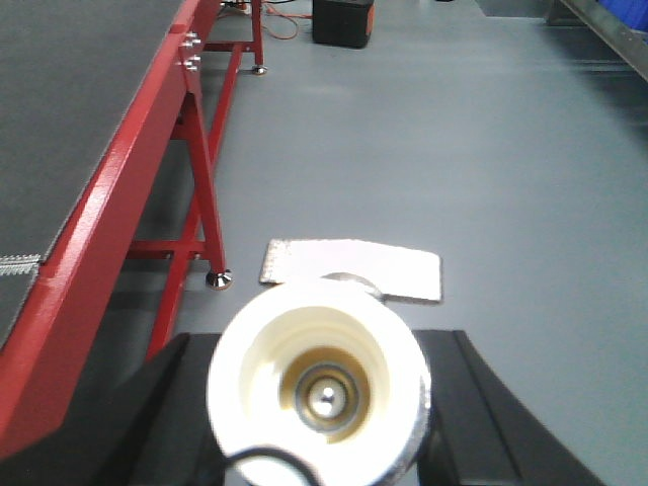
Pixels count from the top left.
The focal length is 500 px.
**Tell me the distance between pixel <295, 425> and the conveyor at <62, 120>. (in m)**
0.73 m.

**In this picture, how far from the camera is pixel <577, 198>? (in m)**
1.93 m.

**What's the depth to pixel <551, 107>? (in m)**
2.46 m.

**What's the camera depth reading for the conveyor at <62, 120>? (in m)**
0.72 m.

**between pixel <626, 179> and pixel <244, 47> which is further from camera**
Pixel <244, 47>.

